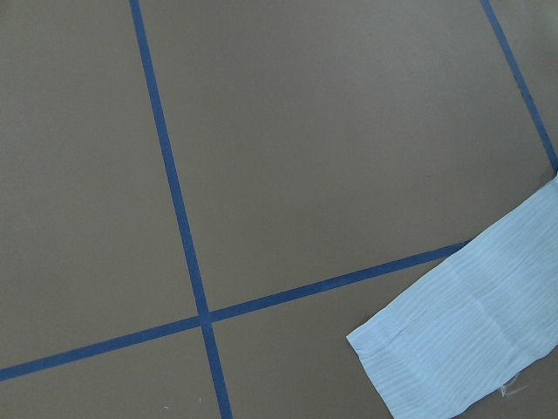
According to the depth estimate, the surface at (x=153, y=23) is seventeen inches from the camera.
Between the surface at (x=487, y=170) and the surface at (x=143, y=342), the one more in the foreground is the surface at (x=143, y=342).
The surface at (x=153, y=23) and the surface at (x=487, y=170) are fifteen inches apart.
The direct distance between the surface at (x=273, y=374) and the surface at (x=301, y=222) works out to six inches.
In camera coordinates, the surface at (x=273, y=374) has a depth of fifteen inches.
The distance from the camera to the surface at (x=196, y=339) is fifteen inches.
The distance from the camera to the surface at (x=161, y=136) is sixteen inches.
